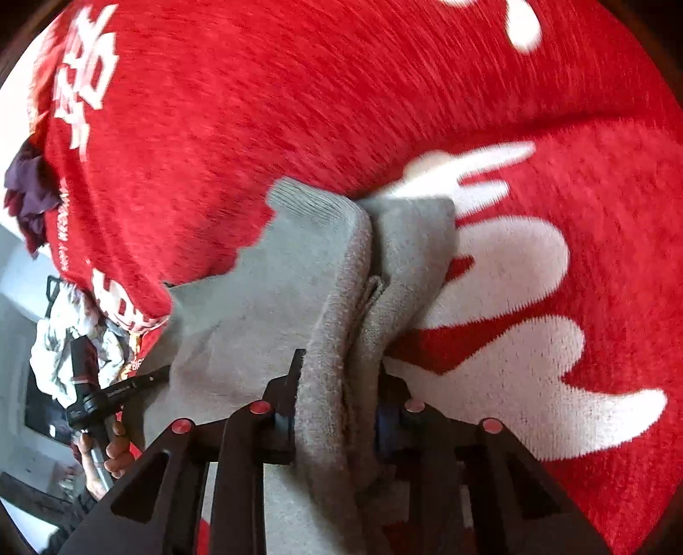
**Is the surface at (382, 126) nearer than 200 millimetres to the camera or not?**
Yes

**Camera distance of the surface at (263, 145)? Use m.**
0.150 metres

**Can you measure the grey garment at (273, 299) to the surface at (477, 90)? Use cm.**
20.8 centimetres

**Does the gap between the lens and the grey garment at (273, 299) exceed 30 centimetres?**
No

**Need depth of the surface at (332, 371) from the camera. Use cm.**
8.9 centimetres

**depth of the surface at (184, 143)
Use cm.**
16.4 centimetres

